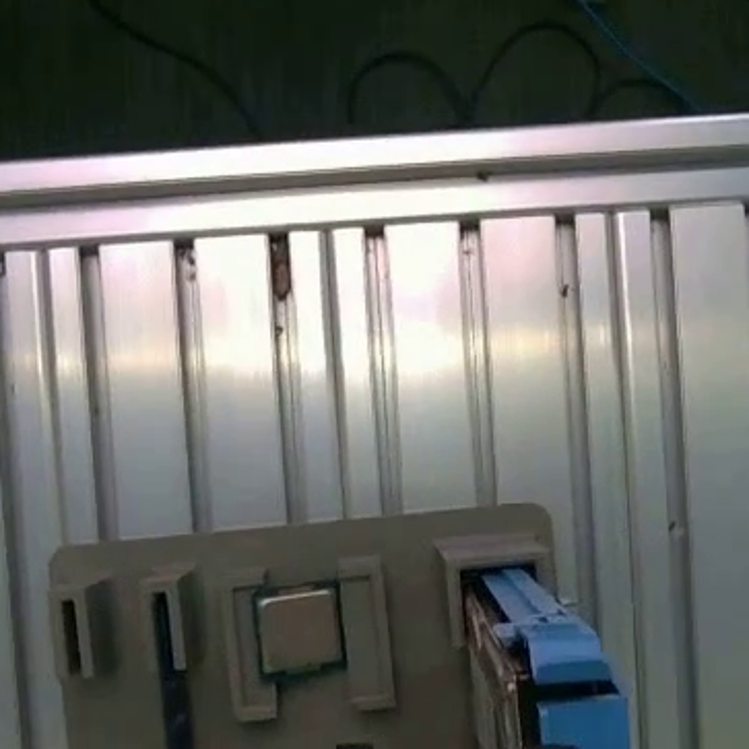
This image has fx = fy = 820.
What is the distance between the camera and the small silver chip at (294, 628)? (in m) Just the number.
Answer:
0.325
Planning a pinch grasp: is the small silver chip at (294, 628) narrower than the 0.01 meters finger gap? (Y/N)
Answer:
N
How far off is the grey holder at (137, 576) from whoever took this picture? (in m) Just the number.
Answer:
0.335
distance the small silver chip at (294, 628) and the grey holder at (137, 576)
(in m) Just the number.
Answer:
0.069
